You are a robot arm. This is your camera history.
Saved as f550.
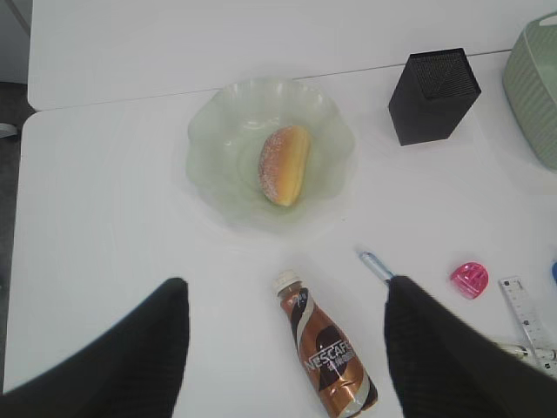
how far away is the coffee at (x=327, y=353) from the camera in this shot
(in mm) I'd say 453 millimeters.
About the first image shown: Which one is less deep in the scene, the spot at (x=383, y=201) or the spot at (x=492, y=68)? The spot at (x=383, y=201) is nearer.
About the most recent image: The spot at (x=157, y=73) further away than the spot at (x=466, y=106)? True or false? True.
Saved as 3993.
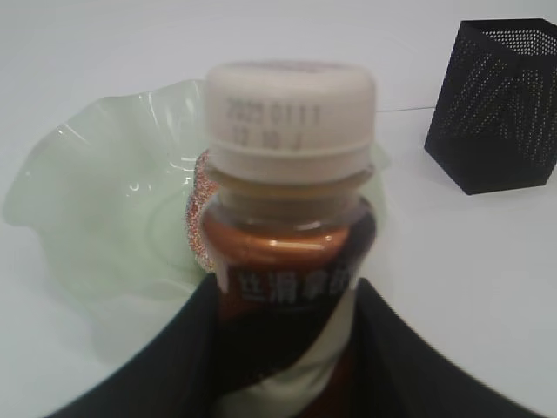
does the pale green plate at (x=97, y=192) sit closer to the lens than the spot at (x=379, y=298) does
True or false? False.
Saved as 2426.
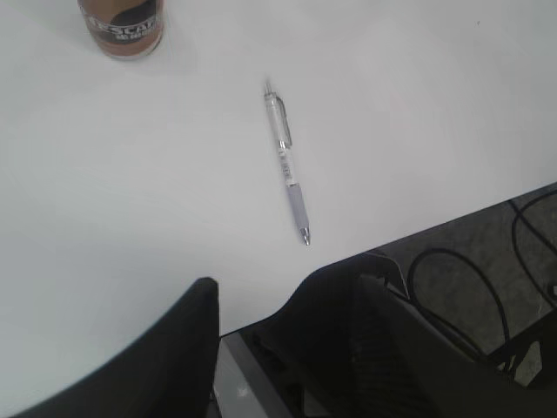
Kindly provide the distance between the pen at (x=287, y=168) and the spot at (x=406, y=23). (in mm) 195 millimeters or so.
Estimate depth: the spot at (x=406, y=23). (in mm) Somewhere near 426 millimeters.
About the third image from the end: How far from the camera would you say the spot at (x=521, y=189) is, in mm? About 596 millimeters.
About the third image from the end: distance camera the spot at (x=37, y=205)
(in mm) Estimated at 580 millimeters.
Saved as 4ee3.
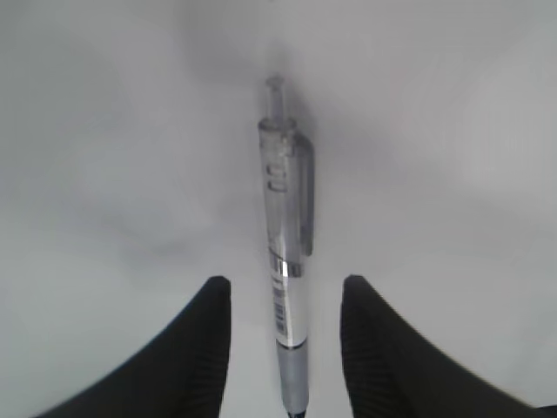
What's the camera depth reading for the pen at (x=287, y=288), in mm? Its depth is about 143 millimeters.
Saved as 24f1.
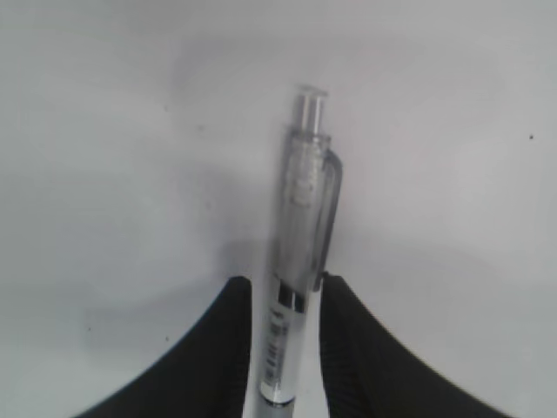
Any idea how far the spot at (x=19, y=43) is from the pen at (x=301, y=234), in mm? It's about 85 millimeters.
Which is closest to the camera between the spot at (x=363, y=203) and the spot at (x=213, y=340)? The spot at (x=213, y=340), I think.
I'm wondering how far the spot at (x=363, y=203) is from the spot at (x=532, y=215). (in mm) About 56 millimeters, straight-line.
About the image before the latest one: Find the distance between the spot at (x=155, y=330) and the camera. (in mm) 158 millimeters, roughly.
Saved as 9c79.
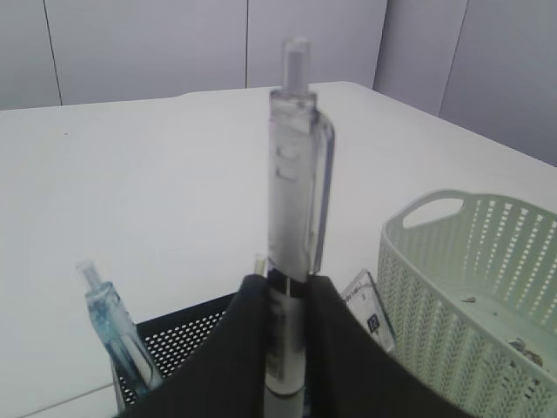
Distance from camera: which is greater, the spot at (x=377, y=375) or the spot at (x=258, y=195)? I think the spot at (x=258, y=195).
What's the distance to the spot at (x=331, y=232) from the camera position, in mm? It's 453 millimeters away.
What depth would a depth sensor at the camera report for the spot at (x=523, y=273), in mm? About 355 millimeters.
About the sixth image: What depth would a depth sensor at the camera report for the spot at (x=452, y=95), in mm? Somewhere near 1039 millimeters.
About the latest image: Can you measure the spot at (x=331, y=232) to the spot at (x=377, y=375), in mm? Approximately 383 millimeters.
